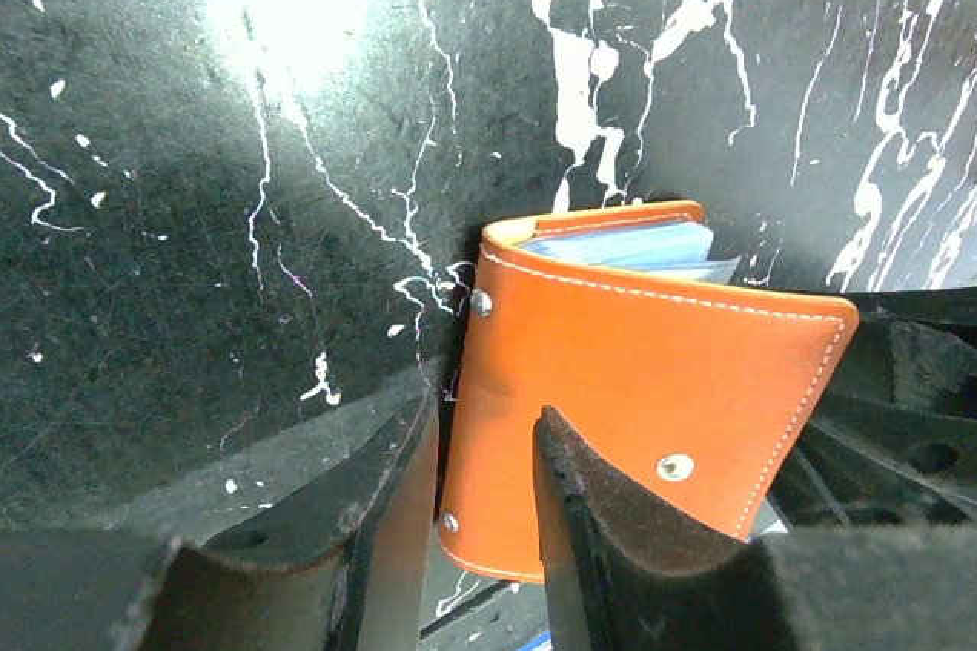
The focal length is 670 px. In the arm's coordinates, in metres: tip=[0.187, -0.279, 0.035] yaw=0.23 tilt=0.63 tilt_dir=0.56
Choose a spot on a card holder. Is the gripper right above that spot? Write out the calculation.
Card holder: pixel (681, 366)
Where the gripper would land: (432, 358)
Offset right in the picture ≈ 0.039 m
Offset up in the picture ≈ 0.009 m
Picture right, in the arm's axes = (cos(yaw), sin(yaw)) = (cos(0.23), sin(0.23)) = (0.974, 0.228)
Picture up, in the arm's axes = (-sin(yaw), cos(yaw)) = (-0.228, 0.974)
Move = offset right × picture right + offset up × picture up = 0.039 × (0.974, 0.228) + 0.009 × (-0.228, 0.974) = (0.036, 0.018) m
New position = tip + move = (0.187, -0.279) + (0.036, 0.018) = (0.223, -0.261) m
Length of the move = √(0.036² + 0.018²) = 0.040 m
Lined up (within 0.02 m)? 0.040 ≥ 0.02, so no
